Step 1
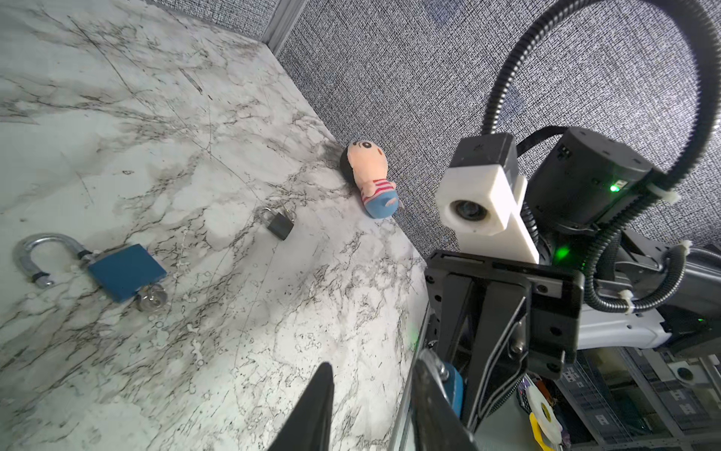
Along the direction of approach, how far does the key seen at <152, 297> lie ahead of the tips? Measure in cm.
~11.4 centimetres.
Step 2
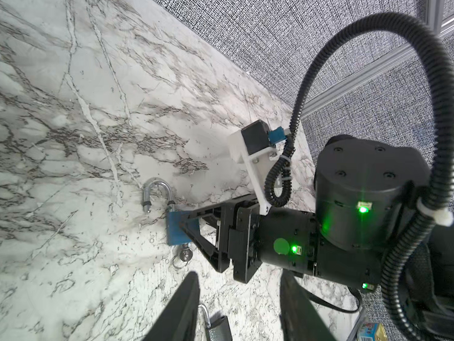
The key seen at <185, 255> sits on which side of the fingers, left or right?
Left.
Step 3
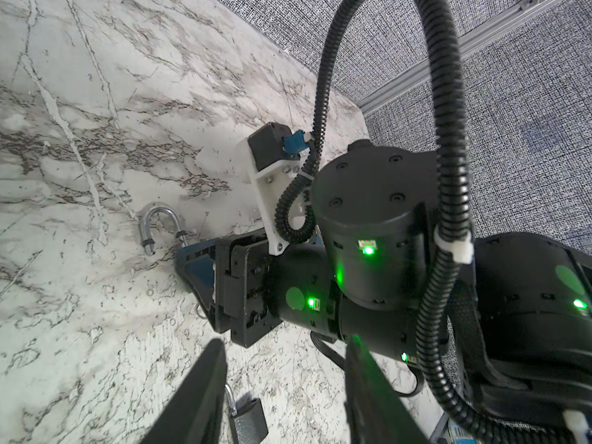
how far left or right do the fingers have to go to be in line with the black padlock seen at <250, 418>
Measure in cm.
2.9 centimetres left.
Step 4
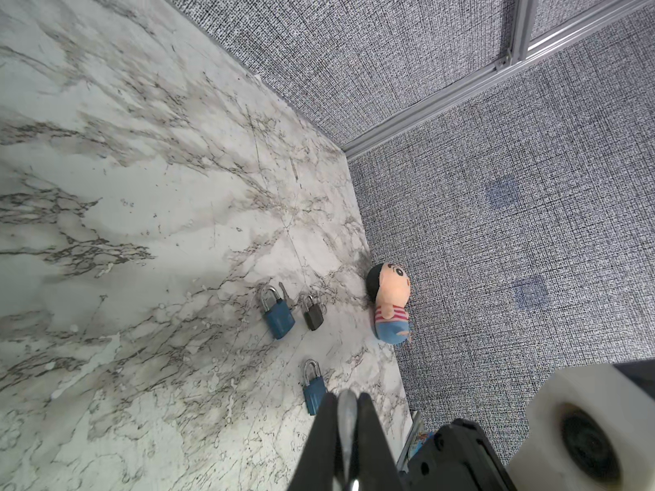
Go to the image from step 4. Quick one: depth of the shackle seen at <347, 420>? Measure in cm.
~7.9 centimetres.
